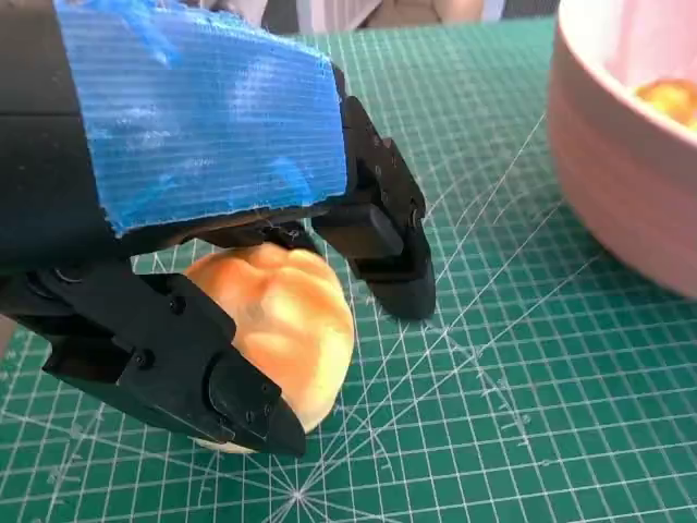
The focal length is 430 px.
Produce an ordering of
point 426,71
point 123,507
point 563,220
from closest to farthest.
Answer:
1. point 123,507
2. point 563,220
3. point 426,71

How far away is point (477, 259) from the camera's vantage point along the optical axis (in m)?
0.210

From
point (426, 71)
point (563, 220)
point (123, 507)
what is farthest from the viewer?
point (426, 71)

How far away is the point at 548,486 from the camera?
149mm

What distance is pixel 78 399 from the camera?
6.77 inches

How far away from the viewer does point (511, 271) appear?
8.07 inches

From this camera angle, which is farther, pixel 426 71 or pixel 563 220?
pixel 426 71

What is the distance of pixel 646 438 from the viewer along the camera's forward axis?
158 millimetres

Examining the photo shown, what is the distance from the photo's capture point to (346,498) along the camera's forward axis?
0.149 meters

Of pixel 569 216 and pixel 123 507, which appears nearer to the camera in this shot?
pixel 123 507

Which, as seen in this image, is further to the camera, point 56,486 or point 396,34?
point 396,34

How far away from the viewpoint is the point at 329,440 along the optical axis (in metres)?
0.161

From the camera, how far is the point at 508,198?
0.769 feet

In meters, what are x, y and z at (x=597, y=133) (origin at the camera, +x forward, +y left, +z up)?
(0.143, -0.084, 0.044)

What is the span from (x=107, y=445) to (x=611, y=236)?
0.215 m

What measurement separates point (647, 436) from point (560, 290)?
67 millimetres

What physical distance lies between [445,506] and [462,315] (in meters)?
0.078

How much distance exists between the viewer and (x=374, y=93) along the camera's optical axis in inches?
11.78

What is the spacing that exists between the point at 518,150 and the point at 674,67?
0.091 m

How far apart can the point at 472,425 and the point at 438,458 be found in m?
0.018

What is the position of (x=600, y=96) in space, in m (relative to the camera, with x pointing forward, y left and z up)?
(0.132, -0.079, 0.052)

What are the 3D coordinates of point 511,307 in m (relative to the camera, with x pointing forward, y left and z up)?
(0.193, -0.074, -0.020)

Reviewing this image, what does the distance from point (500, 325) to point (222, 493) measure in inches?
5.11
